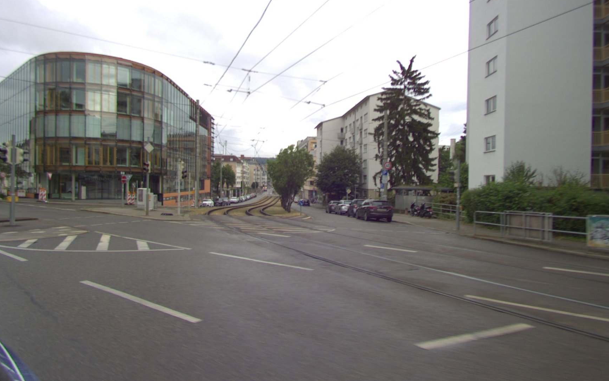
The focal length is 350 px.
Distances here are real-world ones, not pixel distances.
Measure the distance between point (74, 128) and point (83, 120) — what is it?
4.39 ft

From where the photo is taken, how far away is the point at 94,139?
1592 inches

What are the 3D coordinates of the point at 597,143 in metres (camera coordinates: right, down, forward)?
(19.41, -3.04, 24.15)

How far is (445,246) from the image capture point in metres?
10.1

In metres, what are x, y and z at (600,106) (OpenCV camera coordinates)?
(19.64, -5.44, 24.13)

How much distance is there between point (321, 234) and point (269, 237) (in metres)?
2.21

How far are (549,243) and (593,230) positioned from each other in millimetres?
1253

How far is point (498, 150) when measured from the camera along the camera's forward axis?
82.2 ft

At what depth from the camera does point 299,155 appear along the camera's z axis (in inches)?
1349

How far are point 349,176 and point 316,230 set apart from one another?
48.3m

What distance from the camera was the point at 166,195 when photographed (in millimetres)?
50274

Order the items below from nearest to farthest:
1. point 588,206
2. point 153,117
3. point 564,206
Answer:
point 588,206
point 564,206
point 153,117

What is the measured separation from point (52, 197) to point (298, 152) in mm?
32923

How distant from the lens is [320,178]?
205 feet

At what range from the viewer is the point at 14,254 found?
7679mm

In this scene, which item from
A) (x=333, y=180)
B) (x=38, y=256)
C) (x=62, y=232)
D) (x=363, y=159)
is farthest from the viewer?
(x=363, y=159)

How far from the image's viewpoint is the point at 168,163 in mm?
51330

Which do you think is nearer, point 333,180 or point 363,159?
point 333,180

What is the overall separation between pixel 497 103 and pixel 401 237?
58.7 feet

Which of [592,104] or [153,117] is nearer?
[592,104]

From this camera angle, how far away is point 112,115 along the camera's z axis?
41.6 meters

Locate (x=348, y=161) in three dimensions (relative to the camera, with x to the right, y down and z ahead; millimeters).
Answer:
(7855, -4946, 62657)

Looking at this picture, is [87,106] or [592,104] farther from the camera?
[87,106]
